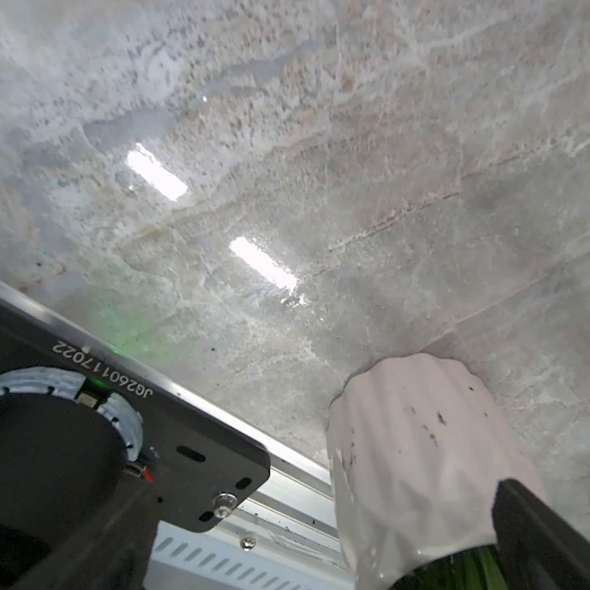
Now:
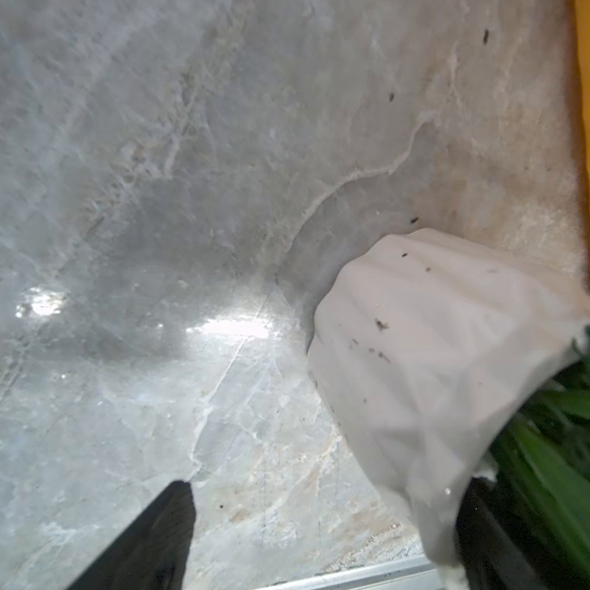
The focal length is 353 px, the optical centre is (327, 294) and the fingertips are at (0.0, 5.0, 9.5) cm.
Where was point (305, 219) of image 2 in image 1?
out of view
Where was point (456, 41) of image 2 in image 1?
out of view
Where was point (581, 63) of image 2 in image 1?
out of view
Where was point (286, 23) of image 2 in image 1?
out of view
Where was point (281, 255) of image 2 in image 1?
[580, 252]
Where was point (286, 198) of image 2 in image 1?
out of view
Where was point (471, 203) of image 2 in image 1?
out of view
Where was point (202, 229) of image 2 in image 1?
[557, 202]
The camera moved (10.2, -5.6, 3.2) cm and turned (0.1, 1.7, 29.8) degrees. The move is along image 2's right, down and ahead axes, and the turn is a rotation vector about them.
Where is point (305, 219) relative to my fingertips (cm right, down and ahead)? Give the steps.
Match in image 1: out of view, so can't triangulate
Estimated depth ≈ 12.7 cm
Right of the camera ≈ -0.8 cm
Down from the camera ≈ -2.5 cm
From the fingertips = (right, down, depth) − fingertips = (-0.8, -2.5, 12.7) − (0.0, 5.0, 9.5) = (-0.8, -7.5, 3.2) cm
Would the fingertips close on that exact spot? no
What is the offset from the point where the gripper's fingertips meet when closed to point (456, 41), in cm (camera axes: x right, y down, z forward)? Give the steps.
Match in image 1: out of view, so can't triangulate
Estimated depth ≈ 12.5 cm
Right of the camera ≈ 4.6 cm
Down from the camera ≈ -8.4 cm
From the fingertips = (right, down, depth) − fingertips = (4.6, -8.4, 12.5) − (0.0, 5.0, 9.5) = (4.6, -13.4, 3.0) cm
Would the fingertips close on that exact spot? no
